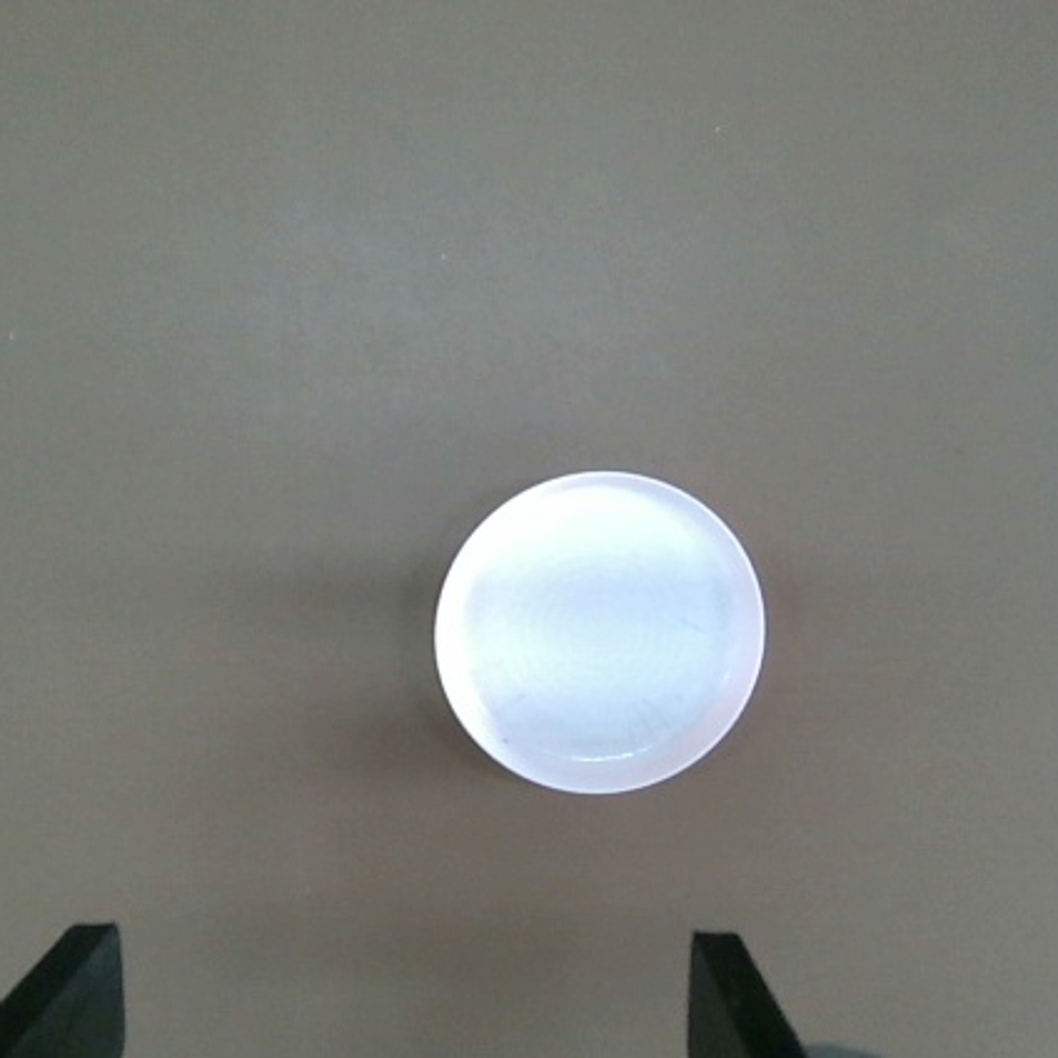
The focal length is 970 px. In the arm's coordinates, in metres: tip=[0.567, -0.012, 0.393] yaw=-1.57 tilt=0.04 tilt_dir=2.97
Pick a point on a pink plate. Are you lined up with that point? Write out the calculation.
Pink plate: at (600, 632)
Where the gripper would land: (456, 598)
Error right in the image ≈ 0.082 m
Error up in the image ≈ -0.023 m
Image right, in the arm's axes = (cos(yaw), sin(yaw)) = (cos(-1.57), sin(-1.57)) = (0.001, -1.000)
Image up, in the arm's axes = (-sin(yaw), cos(yaw)) = (1.000, 0.001)
Move = error right × image right + error up × image up = 0.082 × (0.001, -1.000) + (-0.023) × (1.000, 0.001) = (-0.023, -0.082) m
Target = tip + move = (0.567, -0.012) + (-0.023, -0.082) = (0.544, -0.094) m
Distance to move = √((-0.023)² + (-0.082)²) = 0.085 m
Lined up (within 0.02 m)? 0.085 ≥ 0.02, so no
